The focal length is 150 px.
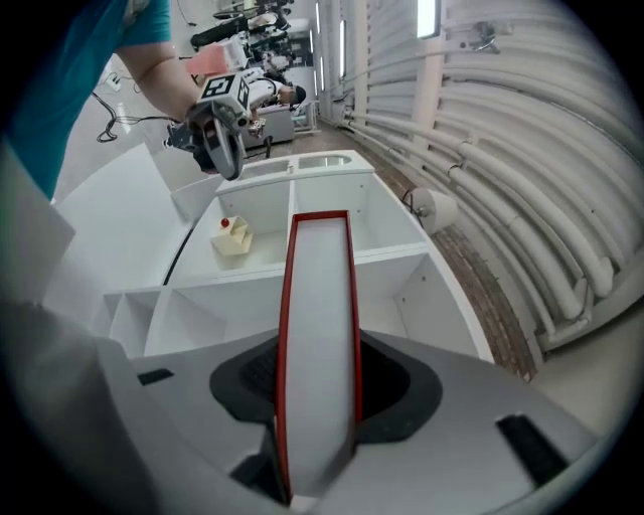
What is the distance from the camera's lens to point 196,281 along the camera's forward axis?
0.904 feet

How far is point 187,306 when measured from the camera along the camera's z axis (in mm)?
307

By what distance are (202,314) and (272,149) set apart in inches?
105.37

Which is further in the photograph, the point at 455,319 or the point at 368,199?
the point at 368,199

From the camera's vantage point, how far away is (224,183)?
22.01 inches

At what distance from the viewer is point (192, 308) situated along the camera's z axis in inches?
12.73

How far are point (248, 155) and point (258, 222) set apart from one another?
2167 millimetres

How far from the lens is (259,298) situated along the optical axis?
0.34 meters

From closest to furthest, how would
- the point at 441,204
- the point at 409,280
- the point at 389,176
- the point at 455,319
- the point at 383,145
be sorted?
1. the point at 455,319
2. the point at 409,280
3. the point at 441,204
4. the point at 389,176
5. the point at 383,145

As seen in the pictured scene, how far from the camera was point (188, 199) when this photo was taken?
0.74 metres

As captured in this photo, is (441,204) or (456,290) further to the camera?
(441,204)

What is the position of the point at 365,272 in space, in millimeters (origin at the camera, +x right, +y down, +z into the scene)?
(87, 35, 315)

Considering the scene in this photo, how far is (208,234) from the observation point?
0.46 m

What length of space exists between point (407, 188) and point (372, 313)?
1.10m

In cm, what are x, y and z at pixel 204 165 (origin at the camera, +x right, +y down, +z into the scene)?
(-22.4, -16.8, 21.5)

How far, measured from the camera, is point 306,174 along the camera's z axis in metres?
0.53

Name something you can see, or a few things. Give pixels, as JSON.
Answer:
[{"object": "book", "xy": [320, 322]}]

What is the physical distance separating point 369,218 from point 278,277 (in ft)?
1.67
